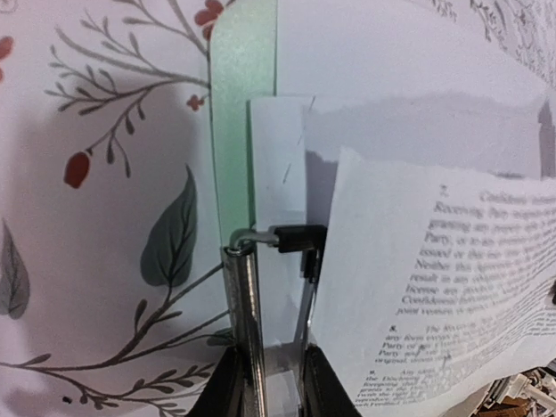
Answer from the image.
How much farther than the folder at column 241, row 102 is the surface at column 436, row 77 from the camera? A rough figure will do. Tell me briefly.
Roughly 24 millimeters farther from the camera.

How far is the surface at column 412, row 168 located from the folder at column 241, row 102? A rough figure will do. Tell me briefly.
They're about 61 millimeters apart.

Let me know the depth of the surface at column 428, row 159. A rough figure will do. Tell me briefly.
That's 98 millimeters.

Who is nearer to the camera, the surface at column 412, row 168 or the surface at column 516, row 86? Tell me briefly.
The surface at column 412, row 168.

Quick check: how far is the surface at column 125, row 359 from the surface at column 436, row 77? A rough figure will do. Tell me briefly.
It comes to 143 millimeters.

